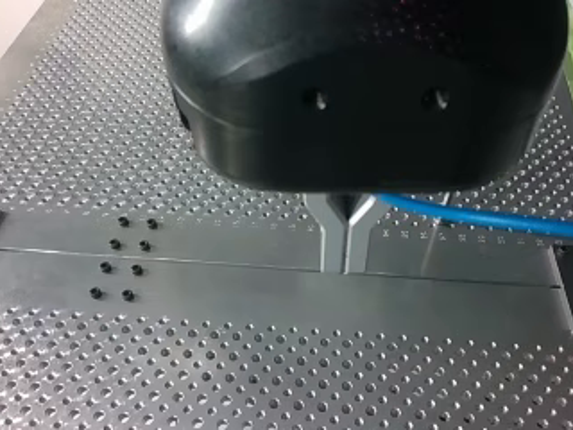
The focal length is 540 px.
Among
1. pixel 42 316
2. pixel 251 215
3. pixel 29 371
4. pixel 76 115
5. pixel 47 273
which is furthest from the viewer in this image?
pixel 76 115

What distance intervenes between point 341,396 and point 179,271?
7.84 inches

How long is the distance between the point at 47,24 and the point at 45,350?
1.861 feet

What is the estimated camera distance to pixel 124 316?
0.506 m

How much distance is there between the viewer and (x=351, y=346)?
1.581 feet

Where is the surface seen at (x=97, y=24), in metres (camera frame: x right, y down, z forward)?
(-0.286, -0.289, 0.850)

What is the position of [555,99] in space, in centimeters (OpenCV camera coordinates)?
(36.2, -15.5, 72.7)

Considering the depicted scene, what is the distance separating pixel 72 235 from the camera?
1.867 ft

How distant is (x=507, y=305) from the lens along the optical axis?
1.674ft

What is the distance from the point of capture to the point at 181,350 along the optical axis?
480 millimetres

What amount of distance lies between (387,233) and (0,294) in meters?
0.382

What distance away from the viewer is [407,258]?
21.57 inches

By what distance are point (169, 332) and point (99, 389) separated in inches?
2.92

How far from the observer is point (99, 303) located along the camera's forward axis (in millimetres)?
513

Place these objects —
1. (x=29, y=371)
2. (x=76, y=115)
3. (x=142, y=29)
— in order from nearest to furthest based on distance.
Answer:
(x=29, y=371) → (x=76, y=115) → (x=142, y=29)

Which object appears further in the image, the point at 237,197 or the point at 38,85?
the point at 38,85

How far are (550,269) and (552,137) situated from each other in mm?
214

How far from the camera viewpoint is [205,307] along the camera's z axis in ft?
1.674

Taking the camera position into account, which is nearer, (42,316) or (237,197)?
(42,316)

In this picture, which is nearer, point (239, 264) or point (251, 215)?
point (239, 264)

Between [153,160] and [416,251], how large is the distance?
32.1cm

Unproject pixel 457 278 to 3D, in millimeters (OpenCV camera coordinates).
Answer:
(169, 63, 532)

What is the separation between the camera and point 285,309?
1.666ft
